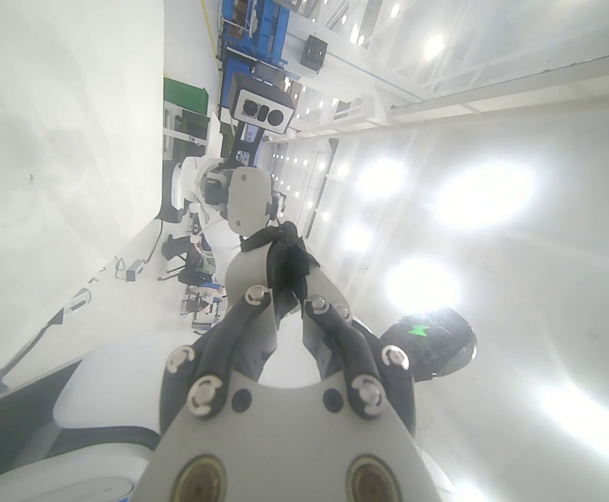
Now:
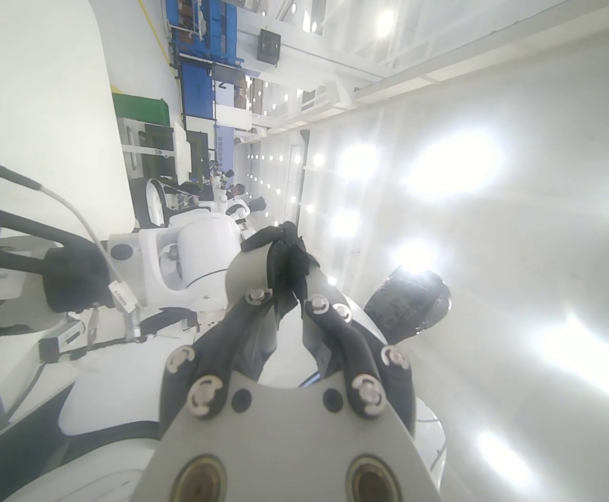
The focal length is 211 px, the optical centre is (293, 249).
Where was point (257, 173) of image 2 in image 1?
[279, 173]
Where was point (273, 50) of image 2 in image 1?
[317, 56]
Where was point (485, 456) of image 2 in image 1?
out of view
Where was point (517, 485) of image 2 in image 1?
out of view
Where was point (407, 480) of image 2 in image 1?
on the gripper
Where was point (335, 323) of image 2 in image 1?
on the gripper
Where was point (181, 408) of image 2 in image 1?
on the gripper
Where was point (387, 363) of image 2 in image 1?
on the gripper
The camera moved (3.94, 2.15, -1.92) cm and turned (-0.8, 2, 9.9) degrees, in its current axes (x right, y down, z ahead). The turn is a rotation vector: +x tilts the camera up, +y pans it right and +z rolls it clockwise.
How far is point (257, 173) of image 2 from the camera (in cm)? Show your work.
Same point in image 1: (279, 173)
Lens distortion: small
Without the rotation = (279, 173) rotated by (0.8, -2, -9.9) degrees = (258, 174)
Shift in x = 258 − 257 = 1 px, too small to triangulate
Depth by eye ≈ 732.2 cm
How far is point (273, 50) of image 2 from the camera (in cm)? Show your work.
Same point in image 1: (317, 56)
Lens distortion: small
Without the rotation = (317, 56) rotated by (0.8, -2, -9.9) degrees = (276, 50)
Shift in x = 276 − 273 = 3 px, too small to triangulate
Depth by eye ≈ 271.2 cm
